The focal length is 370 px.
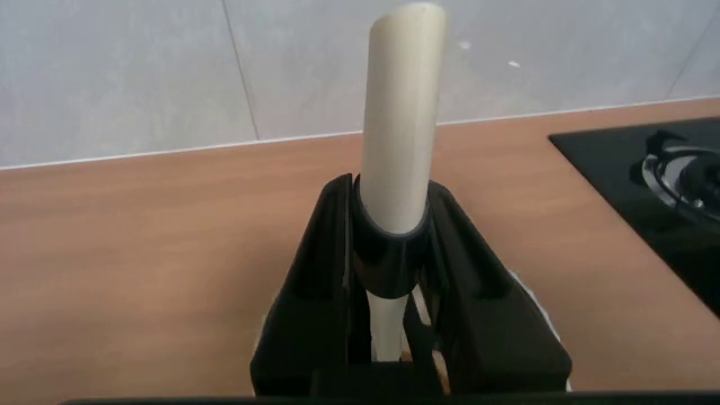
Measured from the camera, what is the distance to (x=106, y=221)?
19.07 inches

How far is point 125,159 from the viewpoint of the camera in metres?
0.591

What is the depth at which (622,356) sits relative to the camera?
36.3cm

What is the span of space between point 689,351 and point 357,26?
572 millimetres

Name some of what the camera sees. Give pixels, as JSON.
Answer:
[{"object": "cream utensil handle", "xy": [402, 101]}]

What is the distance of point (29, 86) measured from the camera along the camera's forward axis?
21.35 inches

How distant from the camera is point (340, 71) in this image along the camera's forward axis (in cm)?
58.8

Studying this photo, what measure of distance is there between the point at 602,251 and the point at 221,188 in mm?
530

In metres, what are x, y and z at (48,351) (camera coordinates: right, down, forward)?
(-0.305, 0.140, 0.350)

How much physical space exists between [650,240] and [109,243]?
2.305 feet

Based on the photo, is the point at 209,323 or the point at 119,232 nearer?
the point at 209,323

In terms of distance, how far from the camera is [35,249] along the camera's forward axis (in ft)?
1.462

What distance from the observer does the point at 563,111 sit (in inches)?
27.82

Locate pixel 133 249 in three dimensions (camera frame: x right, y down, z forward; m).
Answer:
(-0.282, 0.051, 0.449)

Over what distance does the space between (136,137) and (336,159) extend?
0.353 meters

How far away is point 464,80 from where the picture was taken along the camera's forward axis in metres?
0.628

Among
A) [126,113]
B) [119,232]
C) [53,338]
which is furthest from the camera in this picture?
[126,113]

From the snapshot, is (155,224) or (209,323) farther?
(155,224)
